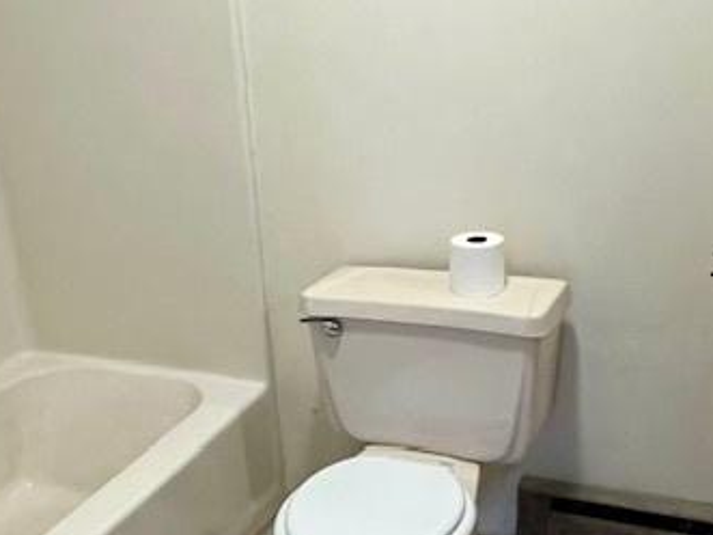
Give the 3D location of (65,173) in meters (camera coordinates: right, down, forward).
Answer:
(-0.69, -0.22, 2.22)

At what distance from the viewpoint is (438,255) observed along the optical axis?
2002mm

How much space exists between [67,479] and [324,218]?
3.06 feet

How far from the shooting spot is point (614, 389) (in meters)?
1.96

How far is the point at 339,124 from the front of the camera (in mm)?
1995

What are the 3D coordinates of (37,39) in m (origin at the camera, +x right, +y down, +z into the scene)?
(-0.72, -0.50, 2.13)

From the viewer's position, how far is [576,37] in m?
1.78

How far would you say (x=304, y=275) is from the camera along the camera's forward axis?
7.01ft

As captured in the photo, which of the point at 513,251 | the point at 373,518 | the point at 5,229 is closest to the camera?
the point at 373,518

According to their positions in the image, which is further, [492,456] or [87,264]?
[87,264]

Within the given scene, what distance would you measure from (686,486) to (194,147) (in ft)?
4.27

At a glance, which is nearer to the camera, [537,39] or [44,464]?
[537,39]

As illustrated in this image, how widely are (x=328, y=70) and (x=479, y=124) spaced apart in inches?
13.3

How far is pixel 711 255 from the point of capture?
180 cm

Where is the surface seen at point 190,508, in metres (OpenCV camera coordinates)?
(-0.35, 0.51, 1.92)

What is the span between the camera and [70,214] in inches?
88.5

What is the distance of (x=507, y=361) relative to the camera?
1.75m

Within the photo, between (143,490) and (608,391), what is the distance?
3.24 ft

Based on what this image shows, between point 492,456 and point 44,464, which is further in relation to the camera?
point 44,464

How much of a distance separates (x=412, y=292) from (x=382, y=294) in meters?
0.06

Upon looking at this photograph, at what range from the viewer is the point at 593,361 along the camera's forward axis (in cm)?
196

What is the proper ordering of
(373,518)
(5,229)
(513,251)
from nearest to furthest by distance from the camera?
(373,518)
(513,251)
(5,229)

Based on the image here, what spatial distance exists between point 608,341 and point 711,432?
11.2 inches
